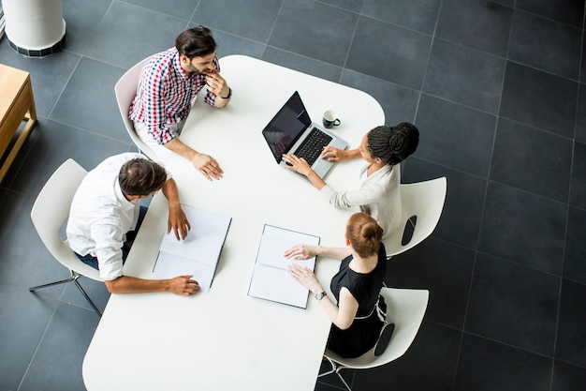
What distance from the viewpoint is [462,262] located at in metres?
3.79

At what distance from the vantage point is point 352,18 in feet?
14.8

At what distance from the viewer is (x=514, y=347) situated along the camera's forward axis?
3.59 metres

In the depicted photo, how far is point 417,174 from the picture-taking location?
13.2ft

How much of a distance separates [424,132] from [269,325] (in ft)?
7.23

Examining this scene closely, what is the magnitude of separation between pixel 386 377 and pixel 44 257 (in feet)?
6.71

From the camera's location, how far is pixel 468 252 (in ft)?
12.6

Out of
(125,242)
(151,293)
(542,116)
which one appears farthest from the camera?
(542,116)

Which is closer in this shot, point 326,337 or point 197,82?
point 326,337

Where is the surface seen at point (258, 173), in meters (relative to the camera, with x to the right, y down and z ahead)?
(-0.16, -0.10, 2.86)

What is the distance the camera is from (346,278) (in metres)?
2.51

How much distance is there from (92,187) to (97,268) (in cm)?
50

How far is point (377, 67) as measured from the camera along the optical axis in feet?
14.3

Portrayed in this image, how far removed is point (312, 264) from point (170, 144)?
0.89m

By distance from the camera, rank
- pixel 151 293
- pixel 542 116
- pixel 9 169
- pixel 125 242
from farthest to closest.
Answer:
pixel 542 116 → pixel 9 169 → pixel 125 242 → pixel 151 293

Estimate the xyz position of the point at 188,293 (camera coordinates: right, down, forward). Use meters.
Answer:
(-0.43, 0.41, 2.49)

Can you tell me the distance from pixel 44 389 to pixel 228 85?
183 centimetres

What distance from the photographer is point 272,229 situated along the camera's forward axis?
272 cm

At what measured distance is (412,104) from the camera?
4270mm

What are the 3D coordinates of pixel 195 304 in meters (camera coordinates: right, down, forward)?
(-0.41, 0.45, 2.49)

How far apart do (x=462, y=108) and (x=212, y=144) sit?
2191mm

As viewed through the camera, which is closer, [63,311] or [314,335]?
[314,335]

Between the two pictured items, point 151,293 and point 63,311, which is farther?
point 63,311
